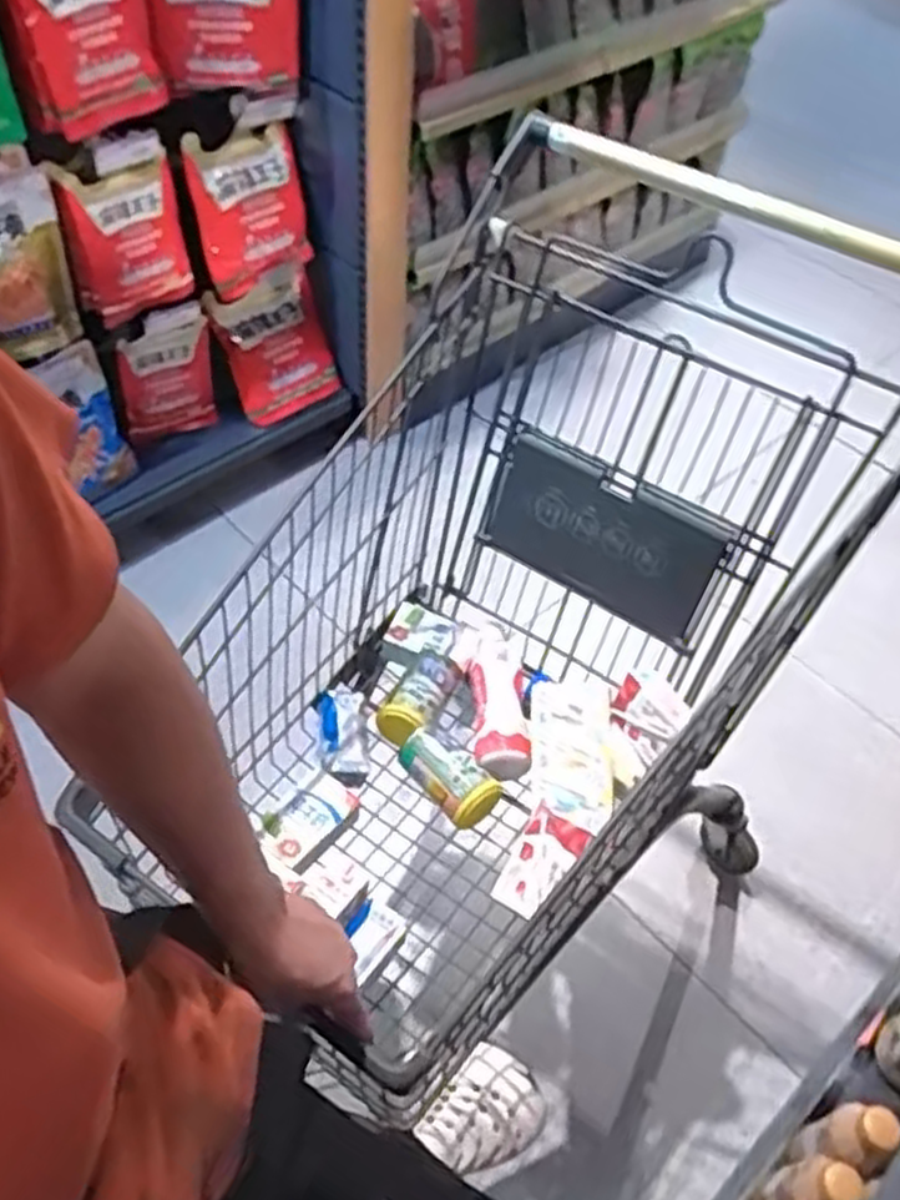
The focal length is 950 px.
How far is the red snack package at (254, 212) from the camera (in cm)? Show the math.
Edge pixels: (191, 132), (230, 302)
True size ≈ 30.8 cm
Size in pixels = √((230 - 191)² + (302 - 132)²) = 174 px
Distance = focal length · true size / size in pixels = 950 · 30.8 / 174 = 168.2 cm
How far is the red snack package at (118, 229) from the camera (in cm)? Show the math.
Edge pixels: (63, 167), (106, 329)
True size ≈ 26.9 cm
Size in pixels = √((106 - 63)² + (329 - 167)²) = 168 px
Distance = focal length · true size / size in pixels = 950 · 26.9 / 168 = 152.1 cm
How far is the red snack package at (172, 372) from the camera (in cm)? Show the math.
Edge pixels: (155, 310), (179, 434)
True size ≈ 23.2 cm
Size in pixels = √((179 - 155)² + (434 - 310)²) = 126 px
Distance = focal length · true size / size in pixels = 950 · 23.2 / 126 = 174.9 cm
